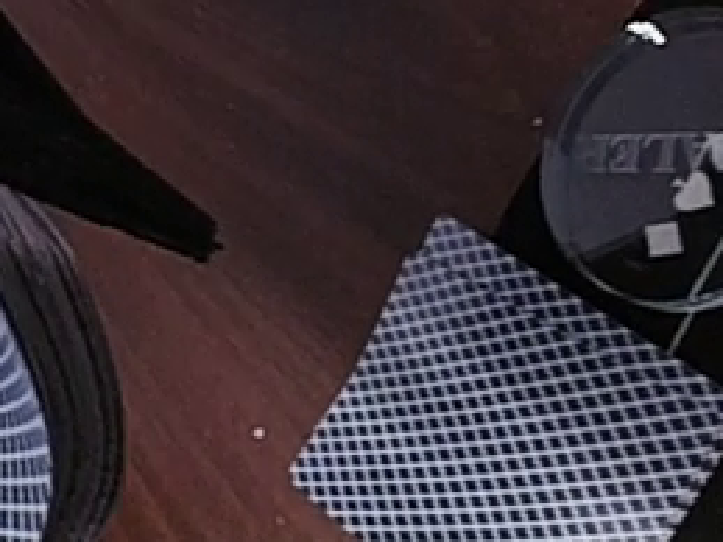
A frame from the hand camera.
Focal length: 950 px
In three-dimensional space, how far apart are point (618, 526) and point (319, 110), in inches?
5.6 in.
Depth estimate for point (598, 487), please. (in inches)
6.9 in.
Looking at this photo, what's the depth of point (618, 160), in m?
0.183 m.
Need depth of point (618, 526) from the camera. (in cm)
17.2 cm.
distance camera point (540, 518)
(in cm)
18.3 cm.
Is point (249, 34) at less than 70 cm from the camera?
Yes.
